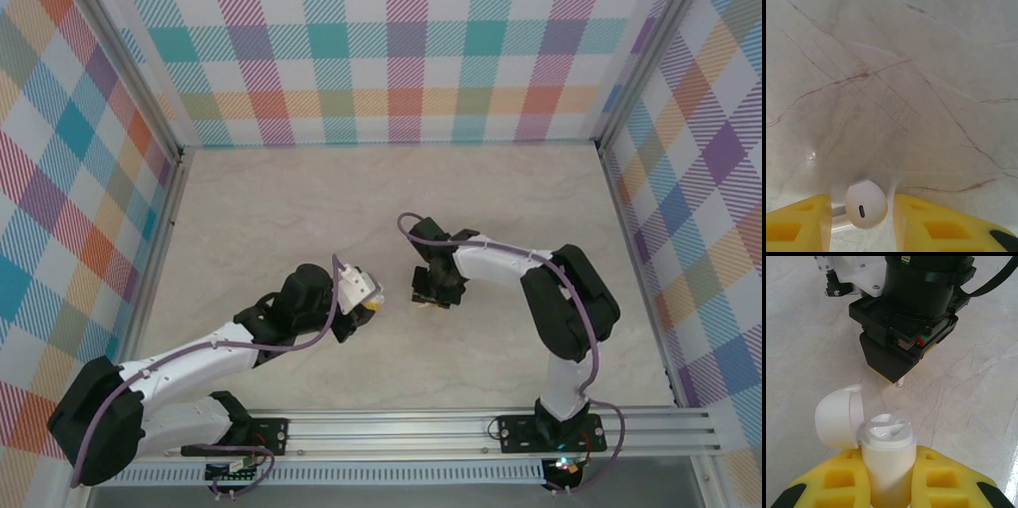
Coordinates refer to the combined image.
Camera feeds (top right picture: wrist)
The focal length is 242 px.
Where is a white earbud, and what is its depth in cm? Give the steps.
Location: (864, 204)
Edges: (855, 183), (860, 228)
Size in pixels = √((860 - 855)² + (228 - 183)²) = 45 px
Actual size ≈ 1.6 cm
Depth = focal length × actual size / size in pixels = 242 × 1.6 / 45 = 8.6 cm
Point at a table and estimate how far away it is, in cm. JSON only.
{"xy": [848, 59], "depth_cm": 7.4}
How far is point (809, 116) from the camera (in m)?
0.08
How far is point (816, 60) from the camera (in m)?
0.08
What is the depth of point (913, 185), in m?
0.09
